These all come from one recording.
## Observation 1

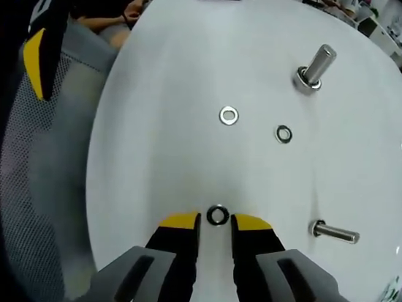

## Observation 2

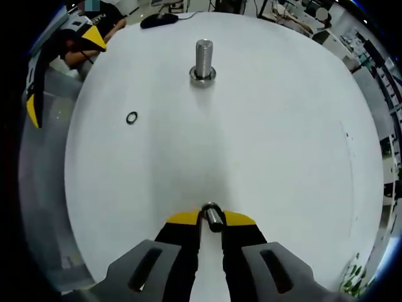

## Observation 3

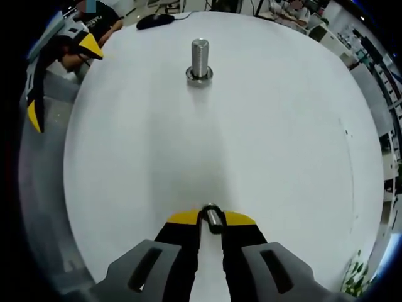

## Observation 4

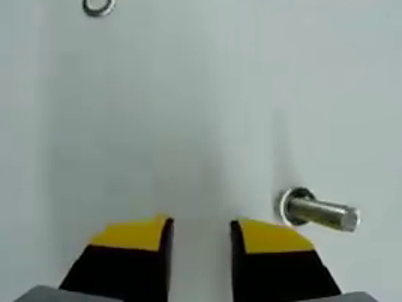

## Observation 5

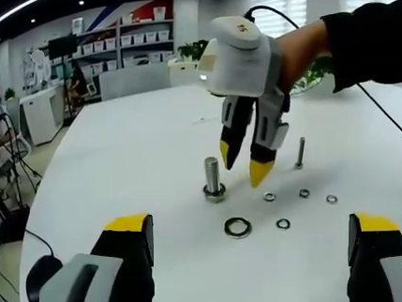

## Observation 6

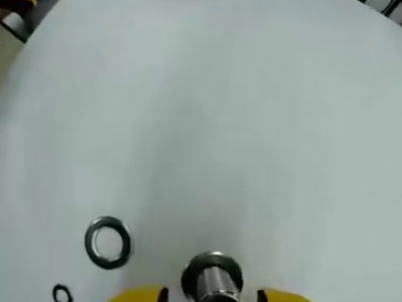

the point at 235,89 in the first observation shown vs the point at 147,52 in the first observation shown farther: The point at 147,52 in the first observation shown.
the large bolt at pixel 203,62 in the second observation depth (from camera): 12.8 cm.
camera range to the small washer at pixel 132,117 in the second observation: 15.3 cm.
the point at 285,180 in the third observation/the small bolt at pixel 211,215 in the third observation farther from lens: The point at 285,180 in the third observation.
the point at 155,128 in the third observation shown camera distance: 15.0 cm.
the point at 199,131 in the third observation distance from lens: 15.1 cm.
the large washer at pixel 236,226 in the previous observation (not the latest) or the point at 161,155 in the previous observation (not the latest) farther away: The point at 161,155 in the previous observation (not the latest).
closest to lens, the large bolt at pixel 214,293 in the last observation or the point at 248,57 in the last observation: The large bolt at pixel 214,293 in the last observation.
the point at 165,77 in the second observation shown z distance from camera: 16.9 cm.
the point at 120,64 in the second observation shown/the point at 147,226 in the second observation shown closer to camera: The point at 147,226 in the second observation shown.
